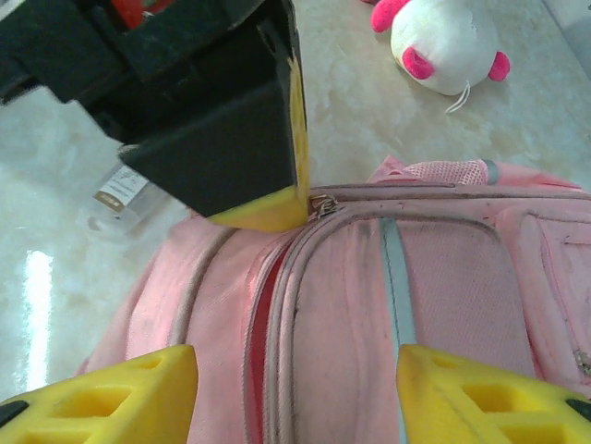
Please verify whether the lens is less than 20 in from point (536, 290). yes
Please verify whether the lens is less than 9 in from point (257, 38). yes
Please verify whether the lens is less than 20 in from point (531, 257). yes
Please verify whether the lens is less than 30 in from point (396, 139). yes
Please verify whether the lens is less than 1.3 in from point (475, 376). no
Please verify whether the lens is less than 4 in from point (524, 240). no
